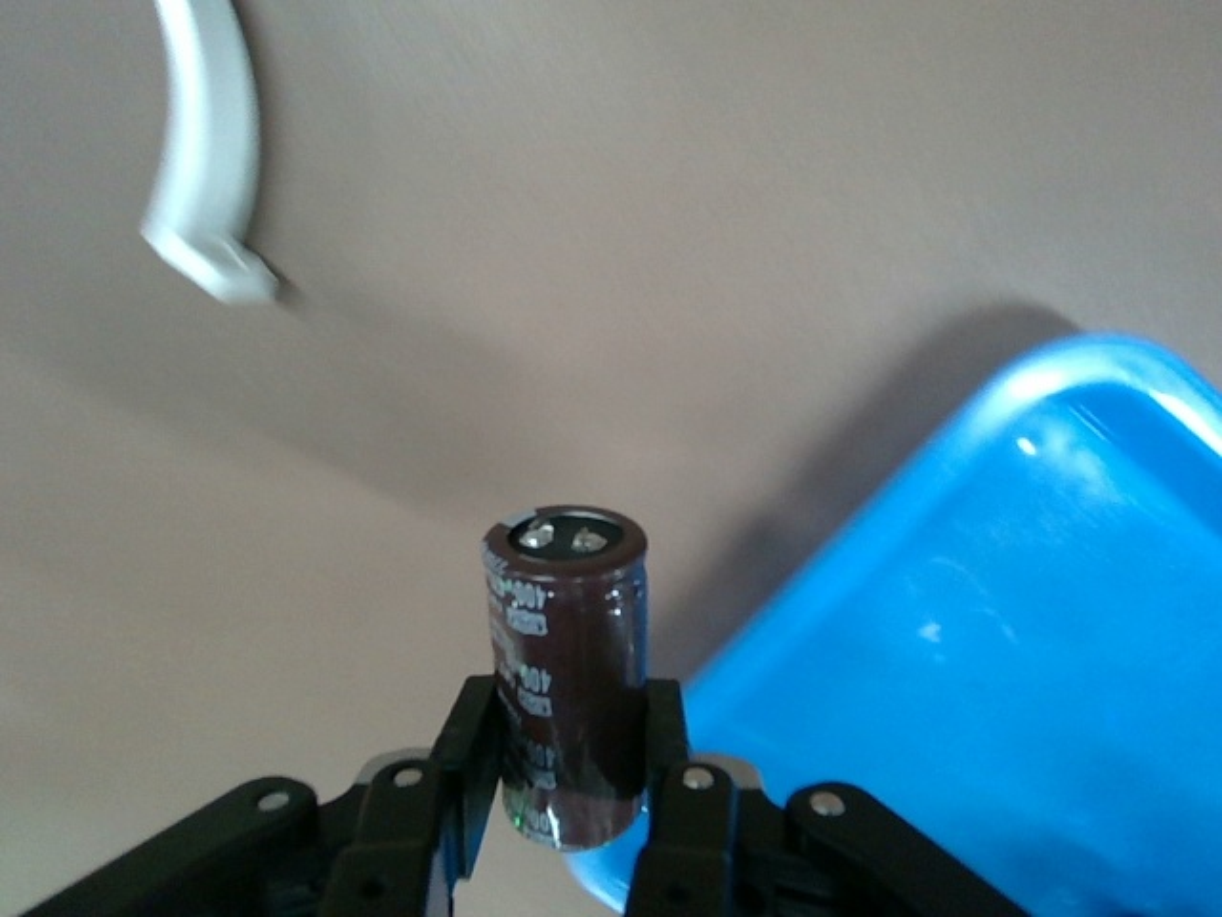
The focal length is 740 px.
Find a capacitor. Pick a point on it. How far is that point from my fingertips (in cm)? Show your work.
Where the fingertips would meet: at (570, 746), depth ≈ 16.4 cm
Capacitor: at (566, 688), depth ≈ 13.2 cm
Forward = object depth - fingertip depth = 13.2 - 16.4 = -3.2 cm
Right of the fingertips ≈ 0.1 cm
Down from the fingertips ≈ -2.3 cm
Straight-line distance = sqrt(forward^2 + right^2 + down^2) = sqrt((-3.2)^2 + 0.1^2 + (-2.3)^2) = 3.9 cm
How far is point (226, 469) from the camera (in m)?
0.263
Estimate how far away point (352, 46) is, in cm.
21.6
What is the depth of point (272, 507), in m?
0.267
